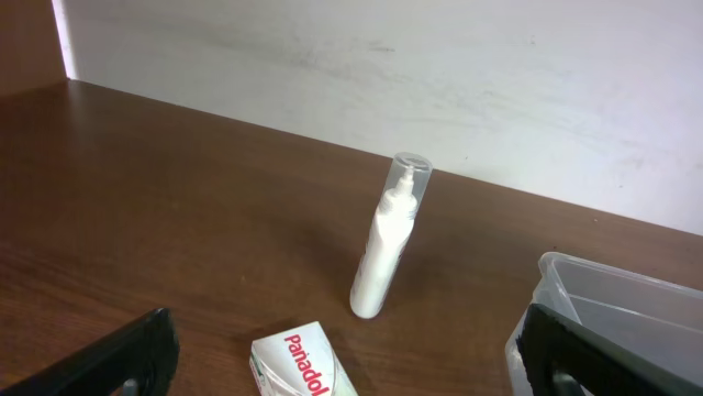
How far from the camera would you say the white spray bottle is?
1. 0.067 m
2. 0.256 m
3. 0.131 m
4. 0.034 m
2

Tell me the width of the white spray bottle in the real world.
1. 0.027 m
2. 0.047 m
1

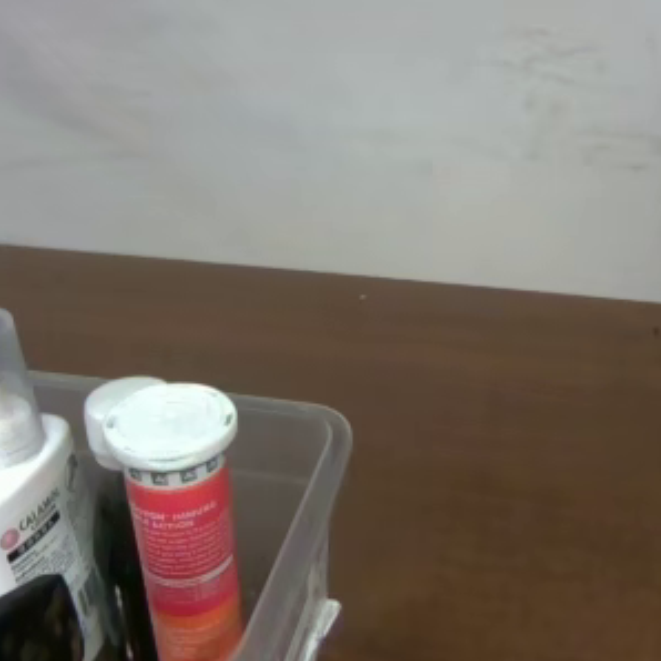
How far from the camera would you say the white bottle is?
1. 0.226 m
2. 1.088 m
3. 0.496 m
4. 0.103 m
1

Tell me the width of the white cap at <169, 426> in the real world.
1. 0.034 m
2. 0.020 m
1

